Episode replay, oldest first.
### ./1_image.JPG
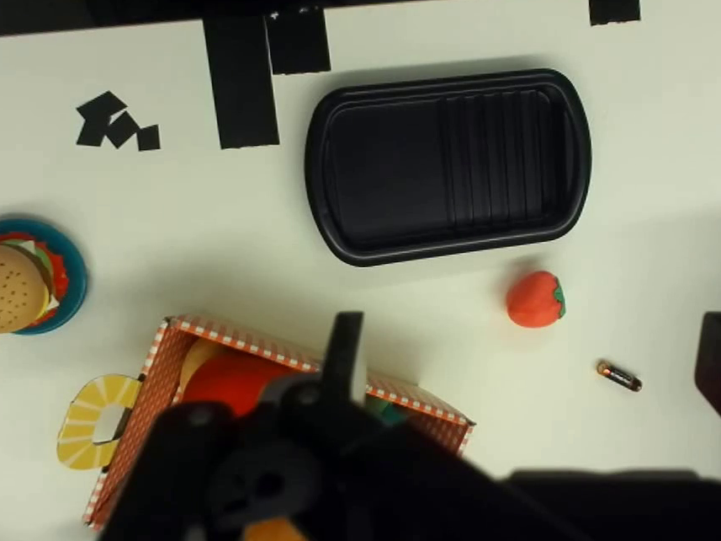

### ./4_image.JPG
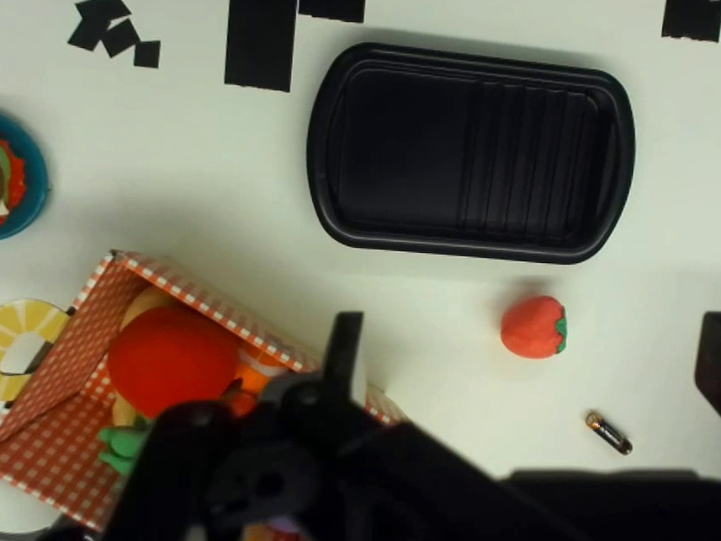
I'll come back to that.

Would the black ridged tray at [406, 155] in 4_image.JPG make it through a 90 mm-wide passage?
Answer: No.
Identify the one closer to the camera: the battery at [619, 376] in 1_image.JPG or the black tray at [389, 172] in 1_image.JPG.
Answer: the black tray
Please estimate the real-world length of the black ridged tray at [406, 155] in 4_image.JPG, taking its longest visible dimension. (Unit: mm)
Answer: It comes to about 256 mm.
